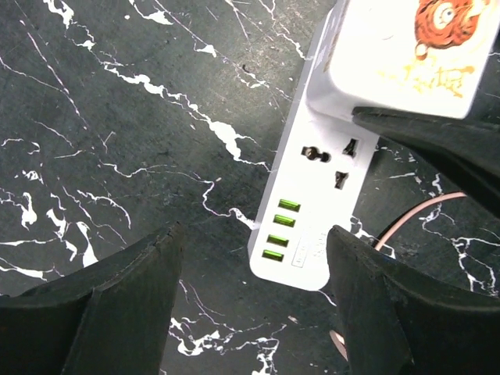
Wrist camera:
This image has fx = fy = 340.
To get the white power strip at [309, 203] sharp after focusing on the plug at [411, 51], would the focus have to move farther out?
=> yes
If I nudge the white power strip at [309, 203] away from the plug at [411, 51], which way does it travel in the photo, right or left?
=> left
If this photo were printed on clear film and viewed from the front, would the plug at [411, 51] be on the left or right of the white power strip at [309, 203]?
=> right
